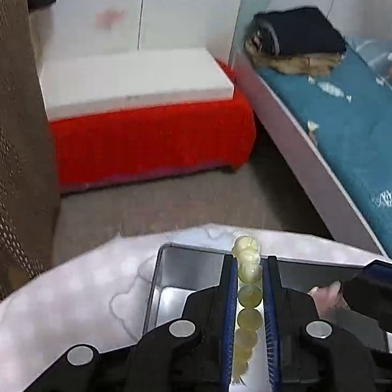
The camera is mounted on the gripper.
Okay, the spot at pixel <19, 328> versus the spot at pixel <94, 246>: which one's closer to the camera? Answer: spot at pixel <19, 328>
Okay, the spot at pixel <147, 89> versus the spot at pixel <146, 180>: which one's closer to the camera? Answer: spot at pixel <147, 89>
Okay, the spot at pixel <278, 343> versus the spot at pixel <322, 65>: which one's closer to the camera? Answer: spot at pixel <278, 343>
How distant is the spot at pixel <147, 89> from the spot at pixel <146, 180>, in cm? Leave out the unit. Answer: 38.5
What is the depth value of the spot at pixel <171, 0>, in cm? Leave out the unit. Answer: 101.7
